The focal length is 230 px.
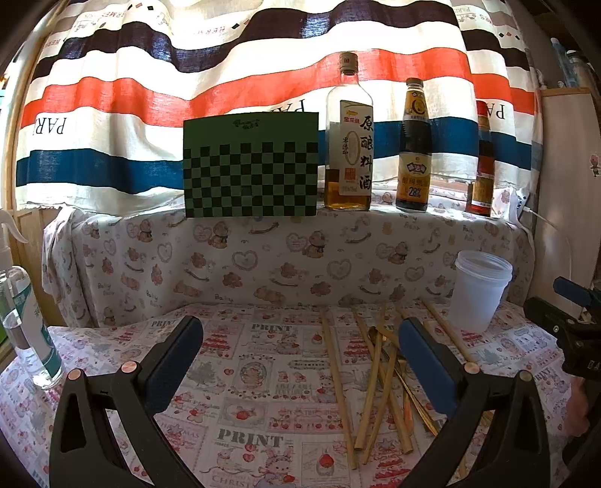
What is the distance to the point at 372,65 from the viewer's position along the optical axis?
0.280 m

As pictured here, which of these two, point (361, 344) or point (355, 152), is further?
point (355, 152)

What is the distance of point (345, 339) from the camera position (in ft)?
0.891

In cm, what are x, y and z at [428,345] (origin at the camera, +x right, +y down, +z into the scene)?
(5.0, 3.7, 7.4)

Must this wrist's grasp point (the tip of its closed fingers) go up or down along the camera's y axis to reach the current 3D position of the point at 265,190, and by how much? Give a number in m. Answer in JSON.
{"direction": "up", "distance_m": 0.109}

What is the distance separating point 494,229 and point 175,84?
0.646m

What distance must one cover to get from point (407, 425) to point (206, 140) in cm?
37.1

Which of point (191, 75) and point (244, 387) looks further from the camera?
point (191, 75)

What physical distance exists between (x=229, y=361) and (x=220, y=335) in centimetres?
5.0

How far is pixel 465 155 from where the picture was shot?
0.283 m

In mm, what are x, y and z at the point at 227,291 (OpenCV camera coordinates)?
(-107, 60, 331)

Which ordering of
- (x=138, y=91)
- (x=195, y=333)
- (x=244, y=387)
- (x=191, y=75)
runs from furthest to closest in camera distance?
(x=191, y=75) > (x=138, y=91) > (x=244, y=387) > (x=195, y=333)

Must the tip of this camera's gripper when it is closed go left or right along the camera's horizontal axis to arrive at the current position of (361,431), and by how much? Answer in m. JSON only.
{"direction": "right", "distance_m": 0.053}

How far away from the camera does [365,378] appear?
206mm

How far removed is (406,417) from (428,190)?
33.8cm

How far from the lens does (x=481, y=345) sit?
0.735ft

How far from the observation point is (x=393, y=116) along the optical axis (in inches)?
12.71

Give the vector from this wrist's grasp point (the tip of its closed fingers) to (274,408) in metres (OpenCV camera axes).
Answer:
(-0.022, 0.106, 0.040)

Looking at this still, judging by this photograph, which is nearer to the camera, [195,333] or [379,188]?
[195,333]

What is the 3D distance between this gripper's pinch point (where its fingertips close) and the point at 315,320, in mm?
194

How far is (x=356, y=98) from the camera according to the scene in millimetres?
271

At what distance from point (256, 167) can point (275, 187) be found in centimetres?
3.3

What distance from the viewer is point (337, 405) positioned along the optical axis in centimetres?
17.4

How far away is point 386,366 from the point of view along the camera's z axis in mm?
219

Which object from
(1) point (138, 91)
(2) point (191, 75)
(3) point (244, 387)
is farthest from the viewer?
(2) point (191, 75)

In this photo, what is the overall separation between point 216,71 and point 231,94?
2.07 inches

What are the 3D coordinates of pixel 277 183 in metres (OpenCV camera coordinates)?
(-0.026, -0.082, 0.270)
